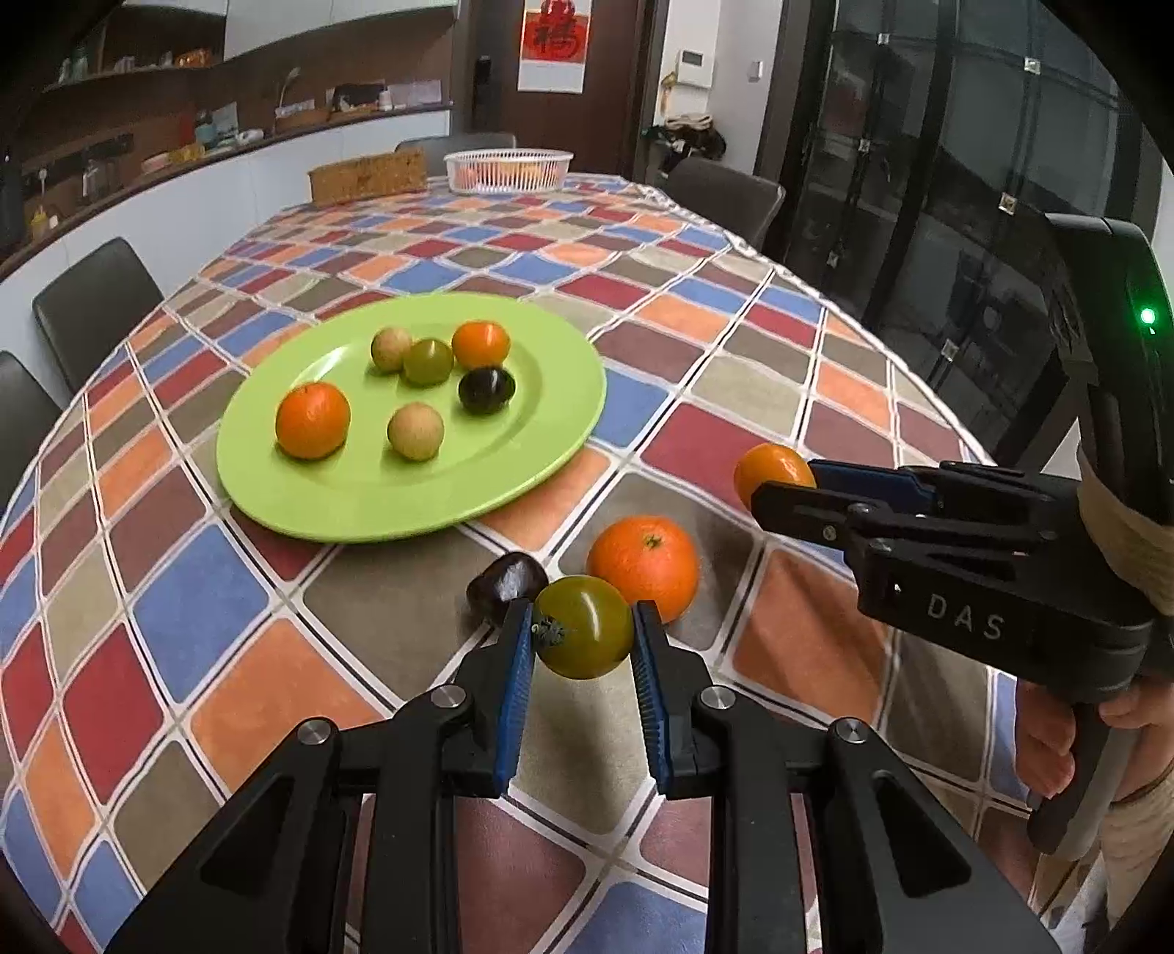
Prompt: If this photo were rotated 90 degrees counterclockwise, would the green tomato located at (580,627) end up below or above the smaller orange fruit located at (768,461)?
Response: below

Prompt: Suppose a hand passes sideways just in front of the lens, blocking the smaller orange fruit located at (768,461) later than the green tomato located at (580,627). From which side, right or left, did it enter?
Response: left

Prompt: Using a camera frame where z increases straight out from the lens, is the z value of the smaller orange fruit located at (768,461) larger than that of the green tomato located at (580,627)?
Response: yes

